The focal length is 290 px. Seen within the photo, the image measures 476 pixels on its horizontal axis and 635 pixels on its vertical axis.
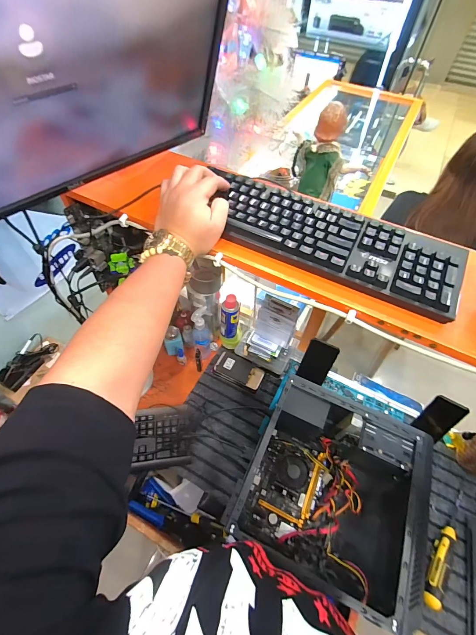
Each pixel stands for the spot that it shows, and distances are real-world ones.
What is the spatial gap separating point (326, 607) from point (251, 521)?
1.023 feet

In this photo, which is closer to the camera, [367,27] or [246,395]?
[246,395]

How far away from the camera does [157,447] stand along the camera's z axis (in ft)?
2.45

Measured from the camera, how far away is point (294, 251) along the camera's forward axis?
43.0 centimetres

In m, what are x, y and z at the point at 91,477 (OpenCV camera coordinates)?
(-0.109, 0.119, 0.216)

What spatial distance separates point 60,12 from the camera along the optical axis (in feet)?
1.00

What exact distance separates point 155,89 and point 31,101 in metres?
0.17

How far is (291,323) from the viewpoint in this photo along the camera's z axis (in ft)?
2.50

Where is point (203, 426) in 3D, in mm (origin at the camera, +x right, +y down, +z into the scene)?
(-93, 294, 784)

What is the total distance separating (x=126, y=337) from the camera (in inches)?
11.88

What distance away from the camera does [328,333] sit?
1814mm

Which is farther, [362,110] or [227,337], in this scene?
[362,110]

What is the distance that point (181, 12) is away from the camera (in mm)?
379

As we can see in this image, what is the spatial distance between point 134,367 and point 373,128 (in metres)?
2.35

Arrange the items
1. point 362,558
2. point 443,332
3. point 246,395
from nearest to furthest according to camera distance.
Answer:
1. point 443,332
2. point 362,558
3. point 246,395

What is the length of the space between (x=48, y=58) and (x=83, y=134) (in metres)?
0.10

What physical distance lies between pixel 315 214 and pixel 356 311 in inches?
6.49

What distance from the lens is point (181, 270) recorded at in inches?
16.32

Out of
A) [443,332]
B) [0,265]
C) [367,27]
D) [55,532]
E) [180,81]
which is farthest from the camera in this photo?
[367,27]

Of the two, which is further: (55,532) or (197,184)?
(197,184)

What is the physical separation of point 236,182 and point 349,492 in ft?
2.24

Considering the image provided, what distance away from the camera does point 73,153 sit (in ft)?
1.45

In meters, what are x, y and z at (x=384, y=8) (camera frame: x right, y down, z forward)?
(0.868, -1.835, 1.786)
